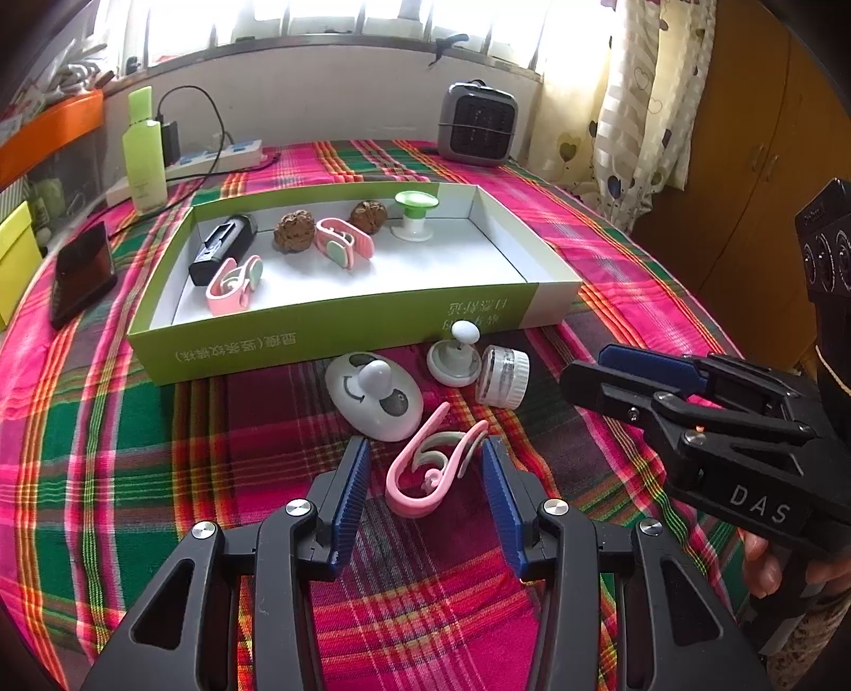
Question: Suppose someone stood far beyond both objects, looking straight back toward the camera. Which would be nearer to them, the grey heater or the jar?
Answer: the grey heater

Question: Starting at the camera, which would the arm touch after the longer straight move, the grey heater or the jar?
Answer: the grey heater

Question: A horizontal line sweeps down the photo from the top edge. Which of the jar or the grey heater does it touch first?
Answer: the grey heater

